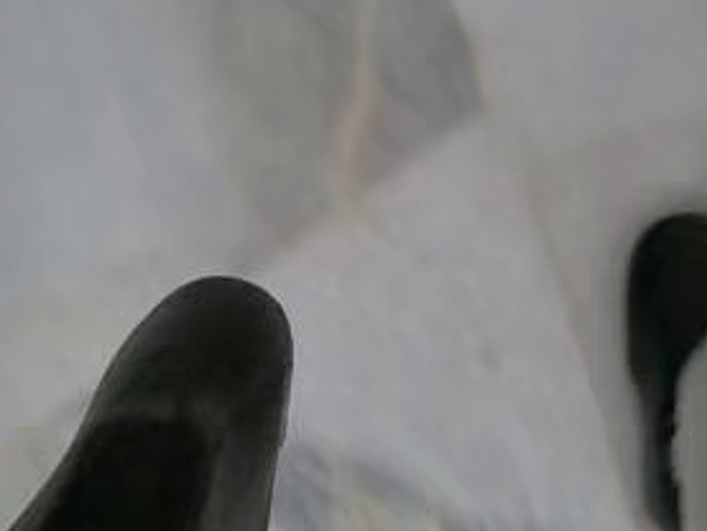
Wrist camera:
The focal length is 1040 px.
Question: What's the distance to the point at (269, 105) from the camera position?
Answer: Its depth is about 66.9 cm.

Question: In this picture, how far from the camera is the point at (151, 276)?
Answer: The camera is 68.1 cm from the point at (151, 276).

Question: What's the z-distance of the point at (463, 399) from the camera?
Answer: Approximately 63.6 cm.

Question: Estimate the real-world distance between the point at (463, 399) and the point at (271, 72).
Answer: Close to 24.0 cm.

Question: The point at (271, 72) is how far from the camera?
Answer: The point at (271, 72) sits about 66.9 cm away.

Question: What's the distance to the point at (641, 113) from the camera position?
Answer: The depth is 62.2 cm.

